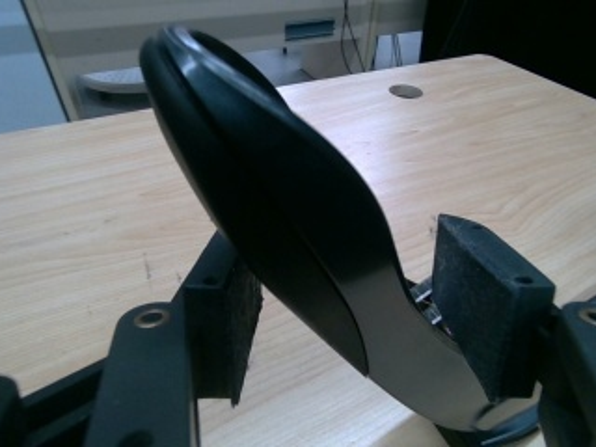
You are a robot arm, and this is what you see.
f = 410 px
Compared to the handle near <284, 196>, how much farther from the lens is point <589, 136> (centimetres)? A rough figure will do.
Just about 43 cm.
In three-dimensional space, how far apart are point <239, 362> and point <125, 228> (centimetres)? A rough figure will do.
roughly 30 cm
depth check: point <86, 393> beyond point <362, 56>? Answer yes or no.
No.
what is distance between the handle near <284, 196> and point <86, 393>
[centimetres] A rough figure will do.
They're about 4 cm apart.
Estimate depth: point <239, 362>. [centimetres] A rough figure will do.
Estimated at 8 cm.
